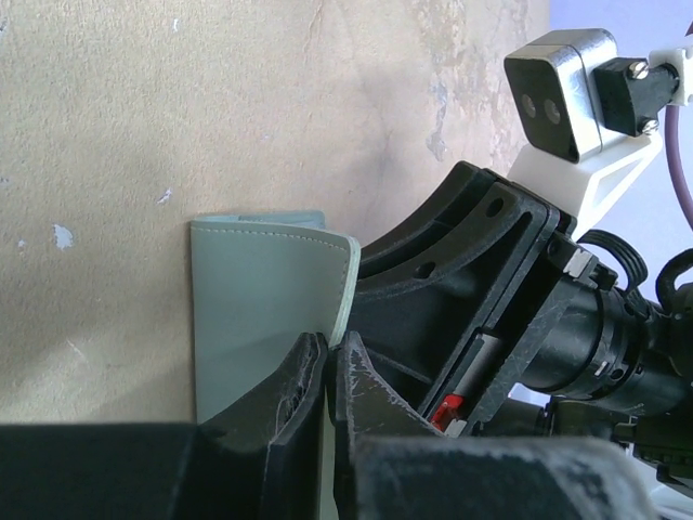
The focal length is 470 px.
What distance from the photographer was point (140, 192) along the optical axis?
0.515ft

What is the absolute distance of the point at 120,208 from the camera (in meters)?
0.152

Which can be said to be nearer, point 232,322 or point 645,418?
point 232,322

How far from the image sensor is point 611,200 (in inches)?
6.72

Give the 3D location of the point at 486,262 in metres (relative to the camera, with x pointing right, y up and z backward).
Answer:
(0.051, -0.001, -0.167)

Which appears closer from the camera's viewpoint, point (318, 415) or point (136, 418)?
point (318, 415)

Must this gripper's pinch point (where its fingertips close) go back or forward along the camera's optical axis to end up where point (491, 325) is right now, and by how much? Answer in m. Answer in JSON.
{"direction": "forward", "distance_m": 0.021}

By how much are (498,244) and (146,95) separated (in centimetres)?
13.0

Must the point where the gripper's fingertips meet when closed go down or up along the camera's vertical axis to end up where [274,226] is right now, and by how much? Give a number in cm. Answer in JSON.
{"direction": "up", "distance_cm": 3.7}

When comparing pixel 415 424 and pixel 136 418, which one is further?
pixel 136 418

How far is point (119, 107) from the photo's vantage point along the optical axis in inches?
5.81

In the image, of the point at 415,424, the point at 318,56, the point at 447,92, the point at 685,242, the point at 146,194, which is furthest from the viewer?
the point at 685,242

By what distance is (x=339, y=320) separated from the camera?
0.136m

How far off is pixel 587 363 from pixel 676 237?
520 mm

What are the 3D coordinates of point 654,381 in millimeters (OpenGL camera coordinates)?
(133, -53, -195)

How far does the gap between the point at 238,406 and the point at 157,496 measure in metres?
0.057

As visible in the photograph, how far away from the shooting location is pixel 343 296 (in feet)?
0.451

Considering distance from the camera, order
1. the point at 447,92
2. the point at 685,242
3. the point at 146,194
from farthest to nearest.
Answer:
the point at 685,242 > the point at 447,92 > the point at 146,194

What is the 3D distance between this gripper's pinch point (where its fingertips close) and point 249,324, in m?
0.035

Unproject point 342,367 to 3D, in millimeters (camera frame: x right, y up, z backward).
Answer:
(-1, -25, -108)

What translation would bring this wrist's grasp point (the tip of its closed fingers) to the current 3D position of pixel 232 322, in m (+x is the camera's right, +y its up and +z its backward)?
(-0.037, 0.004, -0.020)

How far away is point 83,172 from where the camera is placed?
0.141m

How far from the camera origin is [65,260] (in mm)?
140

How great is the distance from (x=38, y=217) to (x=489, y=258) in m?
0.143

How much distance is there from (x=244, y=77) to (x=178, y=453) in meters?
0.180

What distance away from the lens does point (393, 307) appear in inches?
6.92

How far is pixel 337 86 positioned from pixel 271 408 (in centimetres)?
19.4
